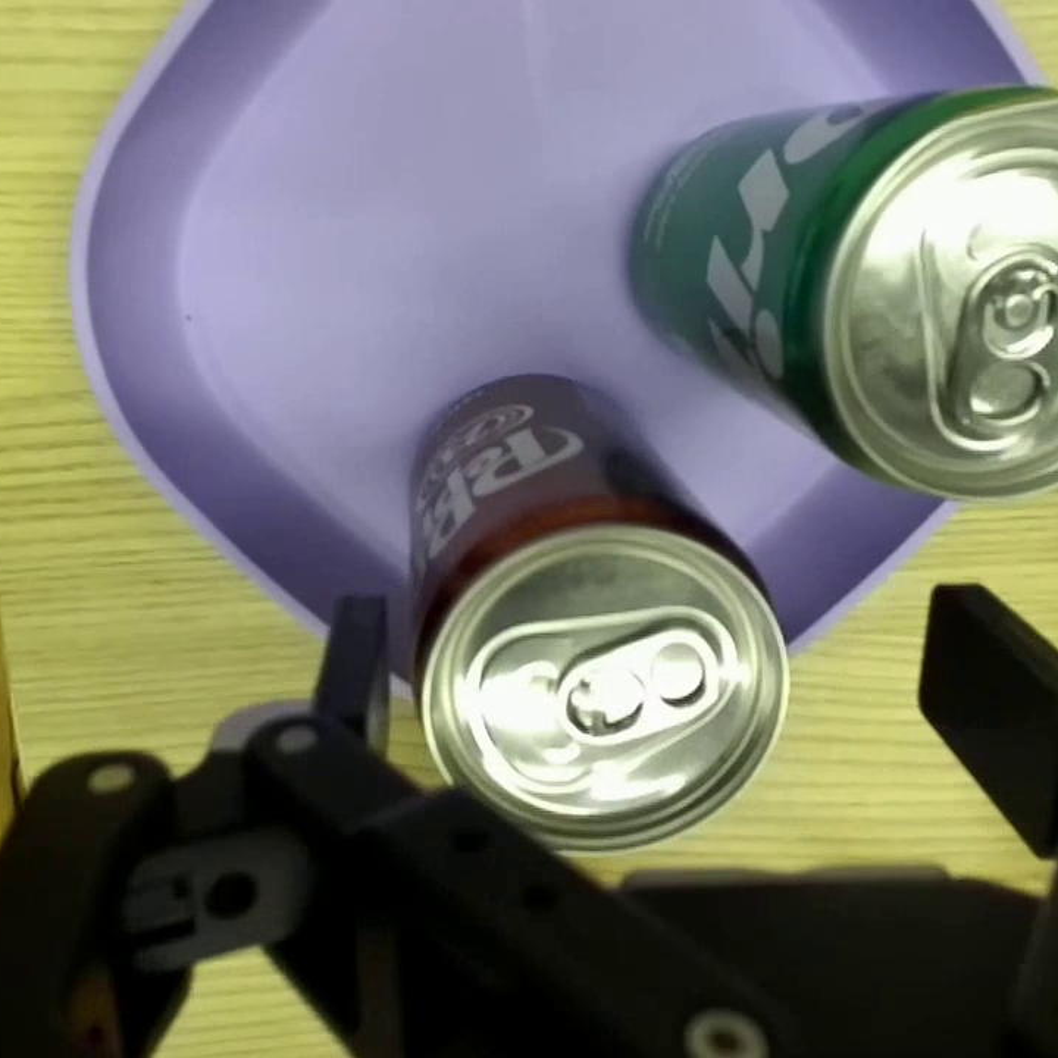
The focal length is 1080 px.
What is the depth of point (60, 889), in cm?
9.4
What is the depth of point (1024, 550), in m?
0.271
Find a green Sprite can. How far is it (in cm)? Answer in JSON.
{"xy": [922, 259], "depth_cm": 13.9}
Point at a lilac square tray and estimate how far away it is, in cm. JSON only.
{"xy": [372, 166], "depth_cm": 23.3}
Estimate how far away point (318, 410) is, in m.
0.249
